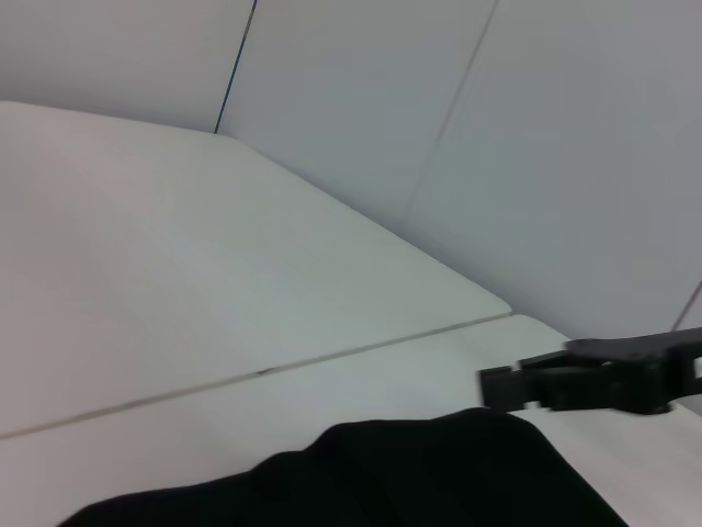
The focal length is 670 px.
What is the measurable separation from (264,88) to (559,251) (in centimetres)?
53.1

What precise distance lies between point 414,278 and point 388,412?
1.073 ft

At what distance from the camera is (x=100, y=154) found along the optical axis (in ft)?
2.505

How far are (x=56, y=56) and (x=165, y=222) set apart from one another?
1.226ft

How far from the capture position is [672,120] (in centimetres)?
76.8

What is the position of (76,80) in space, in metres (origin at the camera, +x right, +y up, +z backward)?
(-0.358, 0.251, -0.905)

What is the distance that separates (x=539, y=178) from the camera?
2.802 ft

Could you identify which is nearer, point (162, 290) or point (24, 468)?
point (24, 468)

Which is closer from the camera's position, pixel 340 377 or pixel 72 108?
pixel 340 377

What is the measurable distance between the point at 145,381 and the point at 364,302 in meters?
0.299

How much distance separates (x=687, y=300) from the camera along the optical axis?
0.774 metres

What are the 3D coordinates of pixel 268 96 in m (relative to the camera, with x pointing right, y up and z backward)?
(-0.120, 0.274, -1.073)

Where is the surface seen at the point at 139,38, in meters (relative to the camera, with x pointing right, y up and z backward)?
(-0.285, 0.320, -0.945)

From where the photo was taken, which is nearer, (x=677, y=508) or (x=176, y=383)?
(x=176, y=383)

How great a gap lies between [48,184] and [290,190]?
37.0 centimetres

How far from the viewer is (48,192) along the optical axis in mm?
611

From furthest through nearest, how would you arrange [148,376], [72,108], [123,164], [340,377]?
[72,108]
[123,164]
[340,377]
[148,376]

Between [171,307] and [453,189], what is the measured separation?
0.520 metres

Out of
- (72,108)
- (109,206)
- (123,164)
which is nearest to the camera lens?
(109,206)

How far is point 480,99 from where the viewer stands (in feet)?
2.906

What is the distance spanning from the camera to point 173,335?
467 mm

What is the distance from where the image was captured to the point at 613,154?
804 millimetres

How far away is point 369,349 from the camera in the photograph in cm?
57.5
